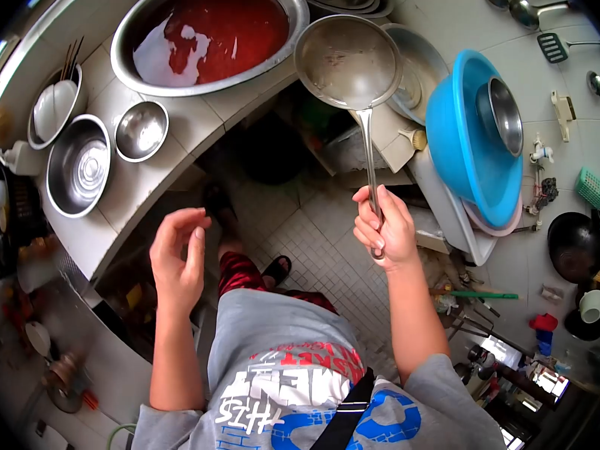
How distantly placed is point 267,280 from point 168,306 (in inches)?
36.59

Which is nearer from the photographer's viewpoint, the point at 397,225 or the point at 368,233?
the point at 397,225

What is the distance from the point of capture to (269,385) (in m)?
0.259

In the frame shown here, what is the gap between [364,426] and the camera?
0.168 metres

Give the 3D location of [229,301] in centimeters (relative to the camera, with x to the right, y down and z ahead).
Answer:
(-17.6, 19.0, 53.4)

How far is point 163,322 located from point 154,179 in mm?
311

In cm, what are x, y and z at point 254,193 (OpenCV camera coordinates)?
(-23.0, -15.6, 113.9)

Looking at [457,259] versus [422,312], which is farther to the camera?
[457,259]

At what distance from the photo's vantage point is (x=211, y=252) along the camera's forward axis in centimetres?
116.5

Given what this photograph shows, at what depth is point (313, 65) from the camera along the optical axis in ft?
0.821

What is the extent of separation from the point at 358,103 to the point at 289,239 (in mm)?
1016

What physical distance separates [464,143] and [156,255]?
492 millimetres

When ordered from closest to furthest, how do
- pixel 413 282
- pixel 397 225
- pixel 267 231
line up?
pixel 397 225, pixel 413 282, pixel 267 231

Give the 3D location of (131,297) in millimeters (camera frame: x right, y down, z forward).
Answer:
(-607, 255, 635)

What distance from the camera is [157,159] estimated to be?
0.408 meters

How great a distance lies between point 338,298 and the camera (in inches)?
53.93

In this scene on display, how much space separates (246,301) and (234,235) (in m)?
0.671

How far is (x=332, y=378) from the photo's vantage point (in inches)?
10.79

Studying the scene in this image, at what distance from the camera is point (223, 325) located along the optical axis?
473 millimetres

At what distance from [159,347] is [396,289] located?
36.1 cm

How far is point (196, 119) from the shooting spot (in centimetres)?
42.1

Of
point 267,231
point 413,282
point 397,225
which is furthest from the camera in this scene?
point 267,231

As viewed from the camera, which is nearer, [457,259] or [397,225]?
[397,225]
